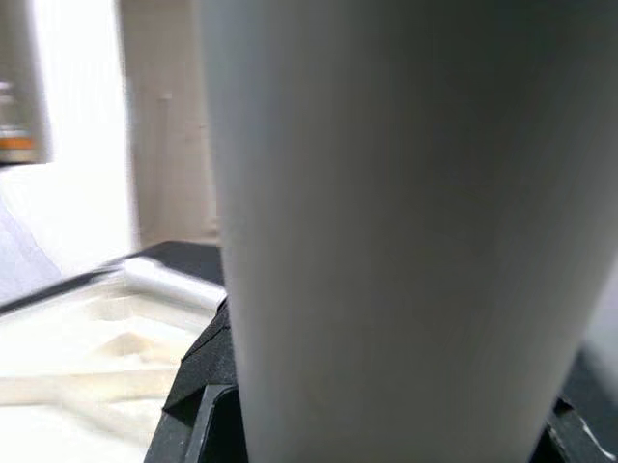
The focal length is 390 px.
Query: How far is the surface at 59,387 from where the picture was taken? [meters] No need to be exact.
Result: approx. 0.35 meters
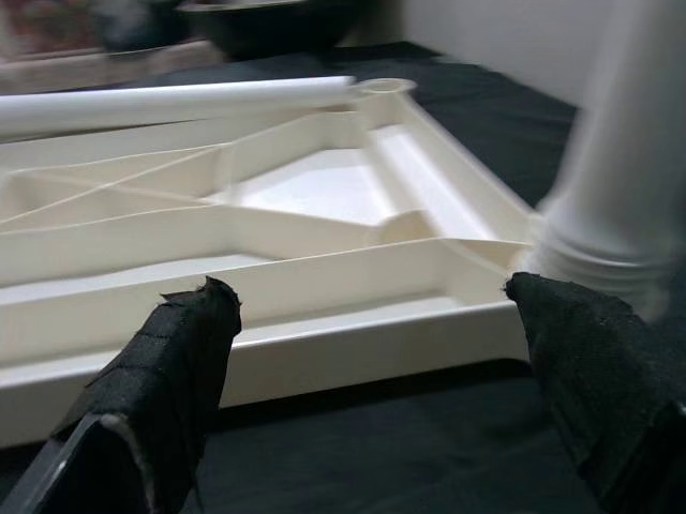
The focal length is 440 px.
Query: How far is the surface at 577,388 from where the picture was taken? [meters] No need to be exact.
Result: approx. 0.08 meters
